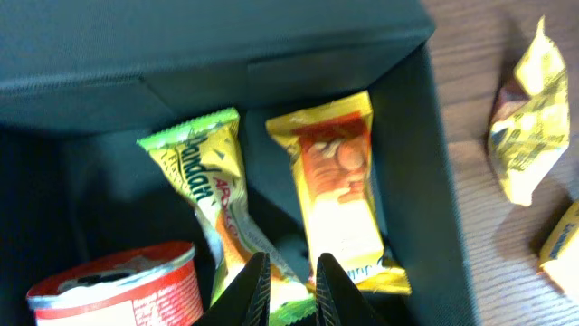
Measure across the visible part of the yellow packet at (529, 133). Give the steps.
Physical size ≈ 10.4 cm
Edges: (512, 201), (553, 43)
Size in pixels = √((553 − 512)² + (201 − 43)²) = 163 px
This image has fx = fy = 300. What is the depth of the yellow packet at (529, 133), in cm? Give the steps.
Depth = focal length × physical size ÷ size in pixels = 300 × 10.4 ÷ 163 = 19.1 cm
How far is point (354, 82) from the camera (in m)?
0.163
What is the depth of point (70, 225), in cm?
17.0
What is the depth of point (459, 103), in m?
0.211
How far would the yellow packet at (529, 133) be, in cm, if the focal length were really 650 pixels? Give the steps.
Depth = focal length × physical size ÷ size in pixels = 650 × 10.4 ÷ 163 = 41.5 cm
